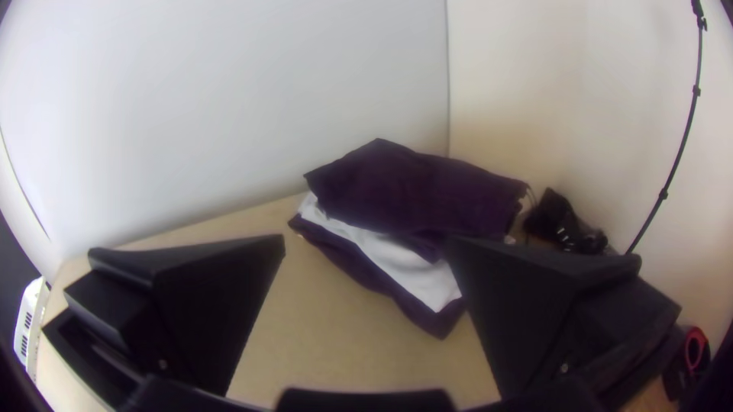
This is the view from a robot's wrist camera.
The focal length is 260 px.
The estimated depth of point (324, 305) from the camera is 13.4 in.
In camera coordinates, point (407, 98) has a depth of 29.9 in.
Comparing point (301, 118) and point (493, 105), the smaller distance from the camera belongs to point (301, 118).
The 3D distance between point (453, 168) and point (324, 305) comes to 10.6 in.
